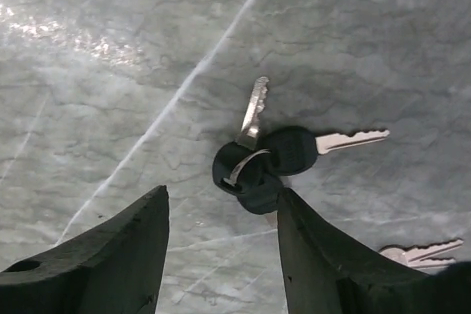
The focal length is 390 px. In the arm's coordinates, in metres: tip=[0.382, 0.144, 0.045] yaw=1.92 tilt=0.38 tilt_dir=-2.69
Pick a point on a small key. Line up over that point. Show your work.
Small key: at (260, 201)
Spot straight below the gripper: (225, 162)
Offset right in the picture ≈ 0.016 m
Offset up in the picture ≈ -0.023 m
Picture right, in the arm's axes = (cos(yaw), sin(yaw)) = (cos(1.92), sin(1.92)) = (-0.342, 0.940)
Picture up, in the arm's axes = (-sin(yaw), cos(yaw)) = (-0.940, -0.342)
Move = offset right · picture right + offset up · picture up = 0.016 · (-0.342, 0.940) + (-0.023) · (-0.940, -0.342) = (0.016, 0.023) m
Target = tip + move = (0.382, 0.144) + (0.016, 0.023) = (0.398, 0.167) m
Length of the move = √(0.016² + 0.023²) = 0.028 m
Lined up already (within 0.02 m)? 0.028 ≥ 0.02, so no
